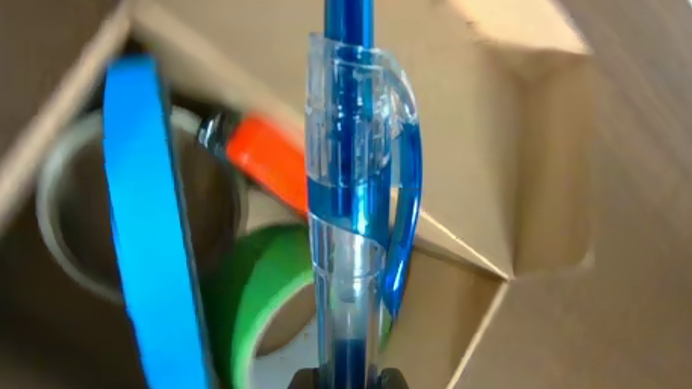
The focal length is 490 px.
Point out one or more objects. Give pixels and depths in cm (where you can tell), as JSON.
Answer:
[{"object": "blue clear-barrelled pen", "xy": [353, 173]}, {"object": "blue tape roll", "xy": [158, 250], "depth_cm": 17.4}, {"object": "clear roll", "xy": [82, 218]}]

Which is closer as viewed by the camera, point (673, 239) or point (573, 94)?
point (573, 94)

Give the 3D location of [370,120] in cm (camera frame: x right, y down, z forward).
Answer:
(0.3, -0.9, 6.1)

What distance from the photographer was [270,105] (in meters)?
0.18

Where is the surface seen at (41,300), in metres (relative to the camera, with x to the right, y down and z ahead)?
(-0.143, 0.050, 0.230)

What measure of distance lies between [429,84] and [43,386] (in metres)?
0.21

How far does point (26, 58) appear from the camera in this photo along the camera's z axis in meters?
0.22

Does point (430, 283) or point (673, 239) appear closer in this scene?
point (430, 283)

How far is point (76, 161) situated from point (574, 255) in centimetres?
22.3

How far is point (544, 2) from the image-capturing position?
0.26 metres

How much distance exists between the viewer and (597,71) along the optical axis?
1.246 feet

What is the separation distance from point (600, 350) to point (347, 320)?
0.44 meters

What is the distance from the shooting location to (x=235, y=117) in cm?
20.2

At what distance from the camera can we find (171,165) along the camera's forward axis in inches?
6.80

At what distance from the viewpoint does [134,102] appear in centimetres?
16.8

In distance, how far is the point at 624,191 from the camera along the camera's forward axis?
41.3 centimetres

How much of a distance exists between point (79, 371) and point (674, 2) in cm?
50.0

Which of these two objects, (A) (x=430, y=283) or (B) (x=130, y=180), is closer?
(B) (x=130, y=180)
